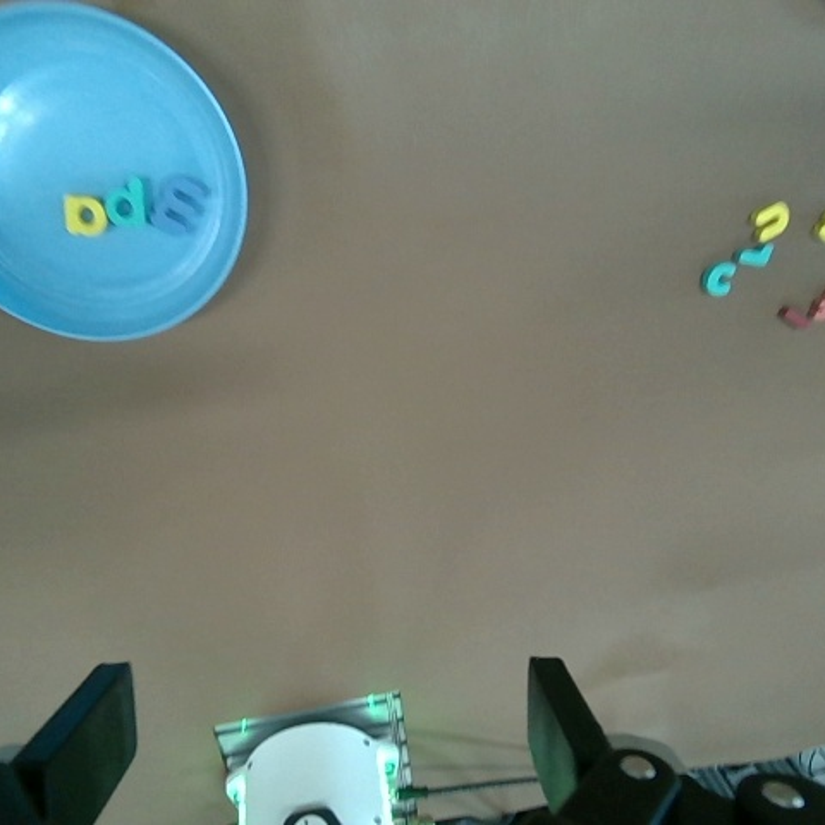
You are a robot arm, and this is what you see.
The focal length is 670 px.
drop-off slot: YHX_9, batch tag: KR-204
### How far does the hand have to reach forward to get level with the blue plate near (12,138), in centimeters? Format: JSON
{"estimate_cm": 26.3}

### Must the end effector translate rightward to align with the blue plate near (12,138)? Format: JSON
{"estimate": false}

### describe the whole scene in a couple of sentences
A blue plate holding yellow, teal and purple-blue letters sits at the upper left of a tan surface. More letters in yellow, teal and red are scattered near the right edge. Black gripper parts and a white device with a green glow show along the bottom.

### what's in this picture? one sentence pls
A wrist or gripper camera view of a plain brownish surface with colorful toy letters, some of them on a round dish and others loose on the right.

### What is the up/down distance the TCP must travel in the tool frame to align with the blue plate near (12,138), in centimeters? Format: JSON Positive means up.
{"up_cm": 21.4}

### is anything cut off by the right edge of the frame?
Yes, a yellow piece is.

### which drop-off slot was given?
The drop-off slot is YHX_9.

